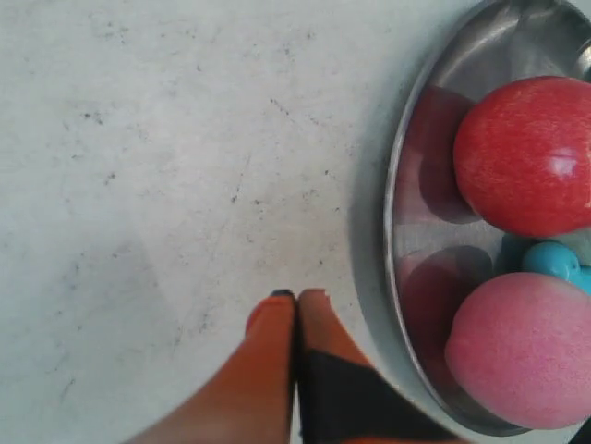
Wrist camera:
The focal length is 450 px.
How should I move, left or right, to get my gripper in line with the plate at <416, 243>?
right
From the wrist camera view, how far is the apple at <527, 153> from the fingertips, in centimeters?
14.9
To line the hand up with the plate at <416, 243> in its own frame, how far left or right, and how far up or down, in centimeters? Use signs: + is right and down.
(6.4, 3.5)
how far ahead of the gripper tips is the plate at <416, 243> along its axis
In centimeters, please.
12.1
